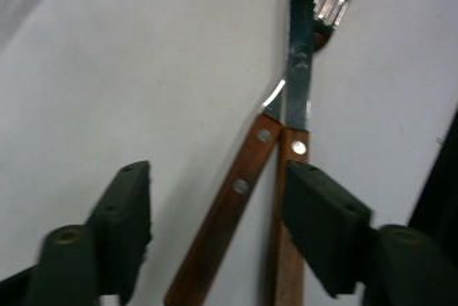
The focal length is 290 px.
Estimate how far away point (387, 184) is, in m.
0.149
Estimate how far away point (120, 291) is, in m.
0.069
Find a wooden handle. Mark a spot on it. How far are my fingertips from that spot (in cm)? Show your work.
Where the fingertips would meet: at (218, 182), depth ≈ 11.4 cm
Wooden handle: at (189, 287), depth ≈ 12.7 cm
Ahead = object depth − fingertip depth = 12.7 − 11.4 = 1.3 cm
Right of the fingertips ≈ -1.1 cm
Down from the fingertips ≈ 4.6 cm
Distance = √(ahead² + right² + down²) = √(1.3² + (-1.1)² + 4.6²) = 4.9 cm
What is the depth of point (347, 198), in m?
0.076
